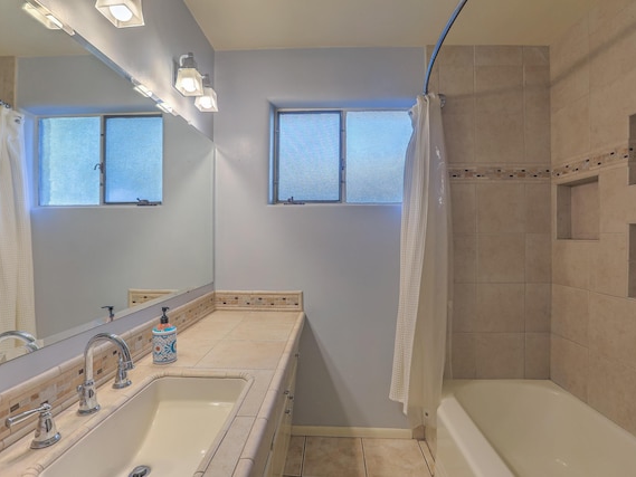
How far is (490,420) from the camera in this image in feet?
5.77

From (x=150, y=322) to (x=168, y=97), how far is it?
3.47ft

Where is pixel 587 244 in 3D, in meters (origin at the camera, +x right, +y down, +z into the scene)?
(1.44, 0.03, 1.63)

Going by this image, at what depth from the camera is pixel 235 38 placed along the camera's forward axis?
6.13 ft

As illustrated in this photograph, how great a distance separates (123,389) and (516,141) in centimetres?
233

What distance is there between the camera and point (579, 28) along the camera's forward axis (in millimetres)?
1678

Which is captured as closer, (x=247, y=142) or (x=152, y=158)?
(x=152, y=158)

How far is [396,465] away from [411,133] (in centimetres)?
197

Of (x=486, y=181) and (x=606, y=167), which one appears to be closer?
(x=606, y=167)

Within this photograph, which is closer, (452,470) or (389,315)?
(452,470)

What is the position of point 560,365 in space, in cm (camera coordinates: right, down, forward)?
(145, 76, 182)

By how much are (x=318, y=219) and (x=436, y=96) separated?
39.9 inches

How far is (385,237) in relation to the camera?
195 cm

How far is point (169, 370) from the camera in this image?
1114 mm

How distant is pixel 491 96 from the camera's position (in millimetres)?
1900

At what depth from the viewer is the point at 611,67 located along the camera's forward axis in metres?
1.48

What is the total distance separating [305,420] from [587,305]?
1.77 meters

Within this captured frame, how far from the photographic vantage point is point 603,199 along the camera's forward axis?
153 centimetres

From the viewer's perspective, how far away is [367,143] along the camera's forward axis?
82.9 inches

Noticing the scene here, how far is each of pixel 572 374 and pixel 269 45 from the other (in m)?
2.66

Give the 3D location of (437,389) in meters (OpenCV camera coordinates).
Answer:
(0.67, 0.84, 1.71)
